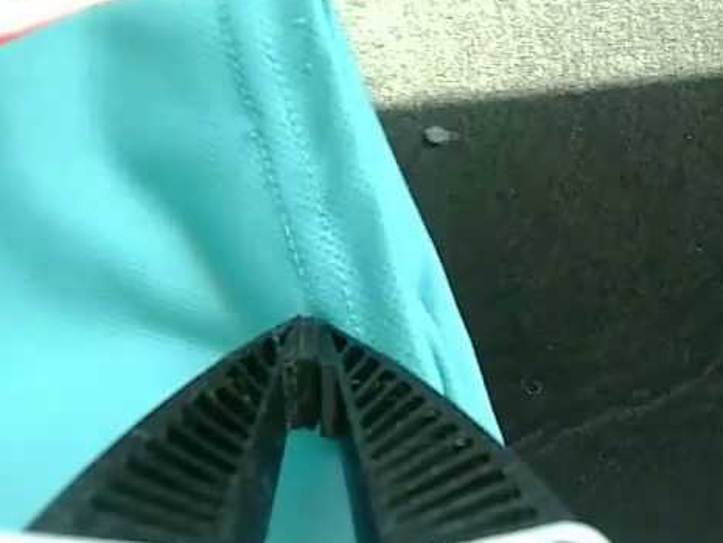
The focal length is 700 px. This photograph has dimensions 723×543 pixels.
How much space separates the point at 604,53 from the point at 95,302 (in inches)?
7.47

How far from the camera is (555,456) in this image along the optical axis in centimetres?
22.3

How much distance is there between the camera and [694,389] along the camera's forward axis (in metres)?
0.24

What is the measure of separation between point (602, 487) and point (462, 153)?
0.12m

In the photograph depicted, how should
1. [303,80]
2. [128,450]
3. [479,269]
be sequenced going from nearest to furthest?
[128,450] < [303,80] < [479,269]

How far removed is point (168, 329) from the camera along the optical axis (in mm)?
148

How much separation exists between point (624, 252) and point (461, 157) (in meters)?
0.07

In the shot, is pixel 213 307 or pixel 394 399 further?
pixel 213 307

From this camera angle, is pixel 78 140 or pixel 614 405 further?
pixel 614 405

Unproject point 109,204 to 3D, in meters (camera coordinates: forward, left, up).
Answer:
(0.147, 0.053, 0.014)

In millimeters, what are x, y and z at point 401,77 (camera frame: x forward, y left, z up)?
(222, -13, 62)

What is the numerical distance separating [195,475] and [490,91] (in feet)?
0.57

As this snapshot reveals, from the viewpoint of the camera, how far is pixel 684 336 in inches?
9.43

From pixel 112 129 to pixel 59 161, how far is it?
1.2 centimetres

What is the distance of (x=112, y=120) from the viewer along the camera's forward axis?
0.15m

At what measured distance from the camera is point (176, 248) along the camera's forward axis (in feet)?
0.49

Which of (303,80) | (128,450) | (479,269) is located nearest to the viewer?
(128,450)

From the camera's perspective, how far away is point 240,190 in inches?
5.66

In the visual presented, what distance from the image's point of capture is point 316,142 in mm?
141

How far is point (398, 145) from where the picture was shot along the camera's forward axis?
0.718 ft

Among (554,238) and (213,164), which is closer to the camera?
(213,164)

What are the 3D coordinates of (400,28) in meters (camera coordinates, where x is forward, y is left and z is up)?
(0.223, -0.013, 0.078)

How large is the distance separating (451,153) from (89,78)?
117 millimetres
